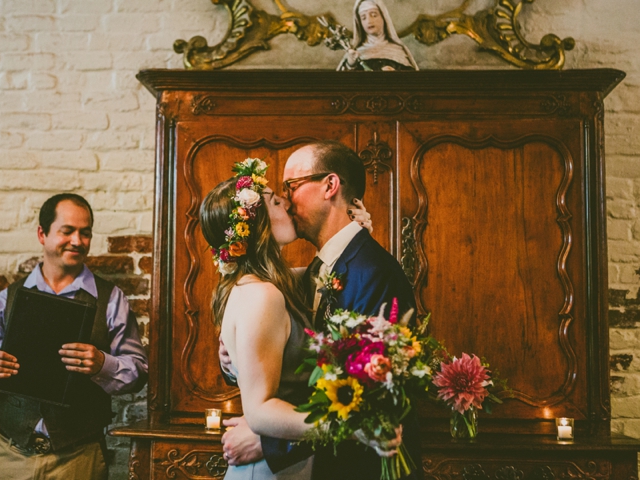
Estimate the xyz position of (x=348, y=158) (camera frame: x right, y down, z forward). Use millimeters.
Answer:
(105, -300, 2454)

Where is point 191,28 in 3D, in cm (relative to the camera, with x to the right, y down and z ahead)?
(-75, -123, 386)

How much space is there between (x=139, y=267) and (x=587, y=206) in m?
2.35

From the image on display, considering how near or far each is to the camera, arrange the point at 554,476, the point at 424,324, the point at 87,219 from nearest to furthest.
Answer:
1. the point at 424,324
2. the point at 554,476
3. the point at 87,219

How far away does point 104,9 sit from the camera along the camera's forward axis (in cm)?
388

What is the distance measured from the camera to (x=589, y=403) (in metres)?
2.97

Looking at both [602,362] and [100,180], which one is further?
[100,180]

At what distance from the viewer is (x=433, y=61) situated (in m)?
3.80

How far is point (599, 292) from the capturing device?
9.84 feet

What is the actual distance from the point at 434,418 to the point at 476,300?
561 mm

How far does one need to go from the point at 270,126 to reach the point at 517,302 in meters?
1.39

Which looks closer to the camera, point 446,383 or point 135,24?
point 446,383

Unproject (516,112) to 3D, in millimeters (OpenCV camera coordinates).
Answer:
(912, -592, 3100)

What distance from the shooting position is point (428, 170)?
122 inches

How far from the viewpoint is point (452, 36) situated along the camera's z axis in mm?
3812

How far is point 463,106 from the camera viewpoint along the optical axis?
311 centimetres

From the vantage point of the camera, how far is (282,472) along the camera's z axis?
6.50ft

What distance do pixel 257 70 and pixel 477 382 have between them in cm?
175

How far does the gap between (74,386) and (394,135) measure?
1.88 metres

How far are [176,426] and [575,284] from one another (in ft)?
6.27

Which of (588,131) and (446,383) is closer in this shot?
(446,383)

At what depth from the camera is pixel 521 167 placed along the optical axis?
10.1 ft

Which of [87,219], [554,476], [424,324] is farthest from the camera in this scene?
[87,219]
